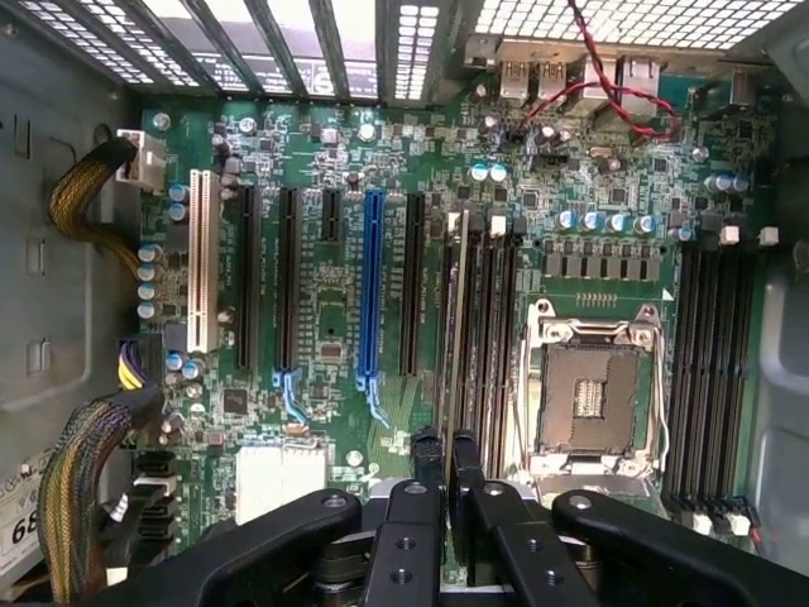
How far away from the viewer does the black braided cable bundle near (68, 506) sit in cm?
~16.9 centimetres

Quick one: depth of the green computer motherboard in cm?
~25.3 centimetres

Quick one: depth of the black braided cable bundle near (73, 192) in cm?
~17.5 centimetres

